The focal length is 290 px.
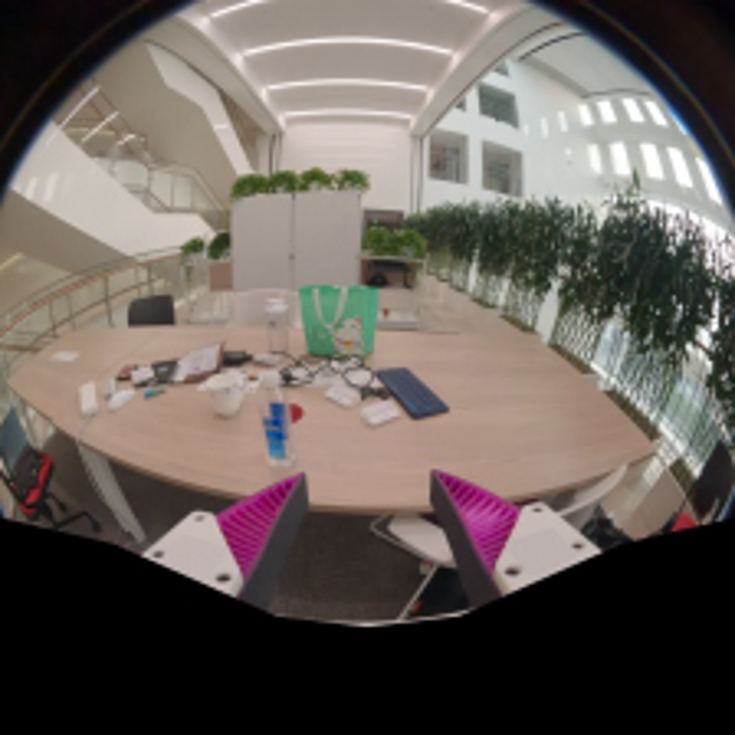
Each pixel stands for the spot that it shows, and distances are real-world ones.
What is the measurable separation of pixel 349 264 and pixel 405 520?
3169 mm

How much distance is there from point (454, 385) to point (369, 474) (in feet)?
1.632

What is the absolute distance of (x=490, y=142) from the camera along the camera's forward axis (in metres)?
4.169

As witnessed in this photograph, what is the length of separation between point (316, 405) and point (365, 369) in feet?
0.888

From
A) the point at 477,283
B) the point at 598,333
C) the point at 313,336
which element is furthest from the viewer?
the point at 477,283

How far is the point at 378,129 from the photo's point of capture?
5551 mm

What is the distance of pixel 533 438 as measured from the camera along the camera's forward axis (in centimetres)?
67.6

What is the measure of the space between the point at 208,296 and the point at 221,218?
268.9 centimetres

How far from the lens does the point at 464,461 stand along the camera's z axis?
60.4 centimetres

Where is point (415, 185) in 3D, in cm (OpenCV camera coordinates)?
(115.4, -455.7, 613.7)

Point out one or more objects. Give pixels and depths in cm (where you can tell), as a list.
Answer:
- white chair (418,536)
- green container (339,319): 102.0 cm
- black chair (149,313): 169.0 cm
- small blue bottle (280,428): 52.4 cm
- long oval wooden table (493,421): 74.9 cm

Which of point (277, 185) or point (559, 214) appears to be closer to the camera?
point (559, 214)

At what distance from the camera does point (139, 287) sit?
374.5 centimetres

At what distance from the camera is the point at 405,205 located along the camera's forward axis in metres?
6.463

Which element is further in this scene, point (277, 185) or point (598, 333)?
point (277, 185)

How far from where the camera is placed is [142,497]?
4.524 ft

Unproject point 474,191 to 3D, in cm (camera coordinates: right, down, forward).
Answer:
(226.2, -375.4, 504.6)

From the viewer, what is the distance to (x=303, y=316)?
1.022 metres
